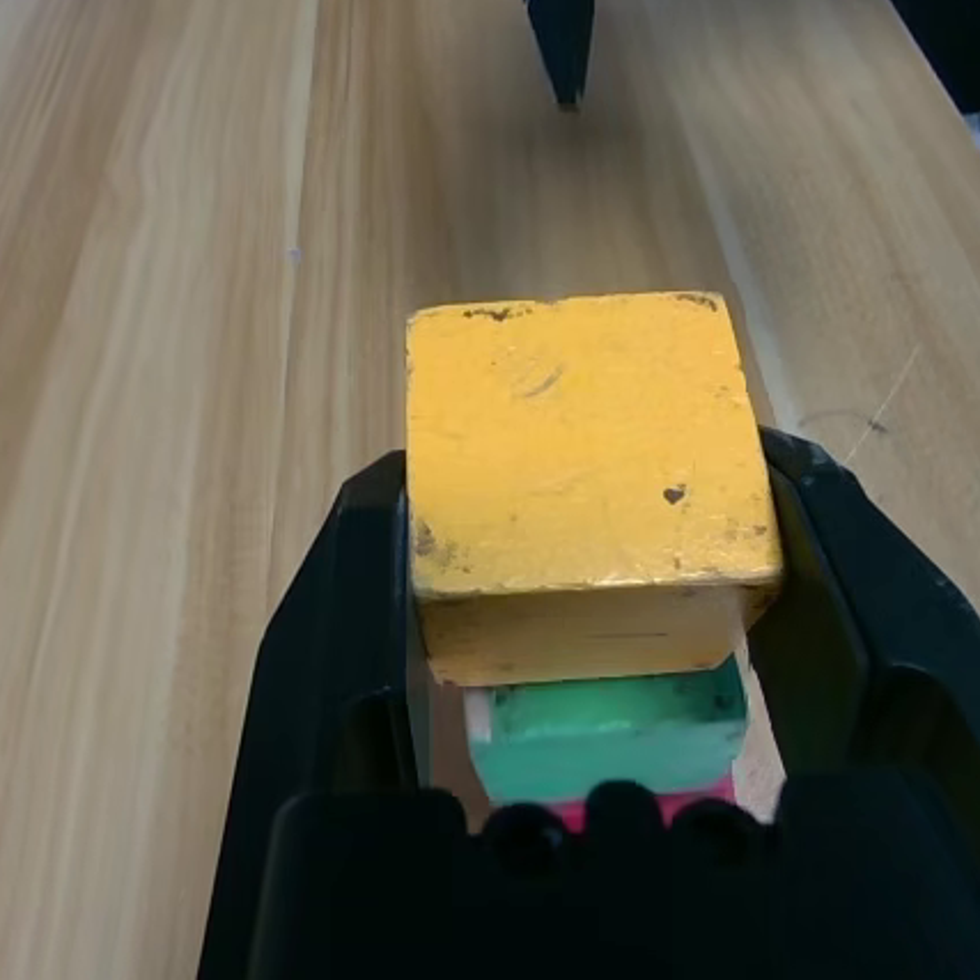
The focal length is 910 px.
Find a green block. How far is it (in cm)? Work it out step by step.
Location: (547, 740)
Edges: (470, 754), (746, 720)
Apparent size = √((746 - 470)² + (754 - 720)²) = 278 px
True size ≈ 3.9 cm
Depth = focal length × true size / apparent size = 910 × 3.9 / 278 = 12.8 cm
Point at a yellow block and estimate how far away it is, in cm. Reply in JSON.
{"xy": [597, 531], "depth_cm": 9.9}
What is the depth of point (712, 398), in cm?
10.6
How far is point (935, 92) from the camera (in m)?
0.31
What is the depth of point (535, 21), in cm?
17.3
